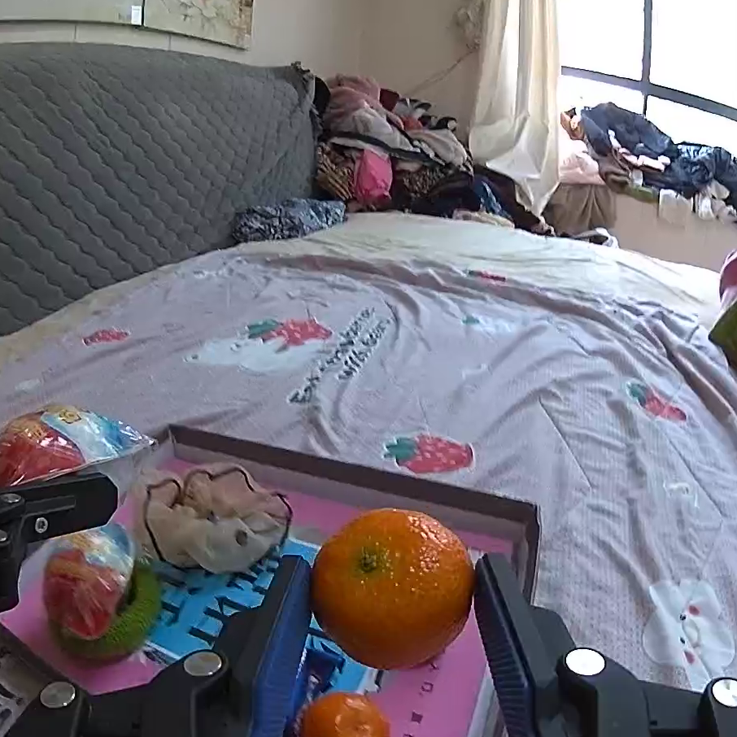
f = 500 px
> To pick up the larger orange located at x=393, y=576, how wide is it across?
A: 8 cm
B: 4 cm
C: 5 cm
B
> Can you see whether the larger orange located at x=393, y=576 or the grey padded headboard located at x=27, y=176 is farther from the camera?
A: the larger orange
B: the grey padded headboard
B
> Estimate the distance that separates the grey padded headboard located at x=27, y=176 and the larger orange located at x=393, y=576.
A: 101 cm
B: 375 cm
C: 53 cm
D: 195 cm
A
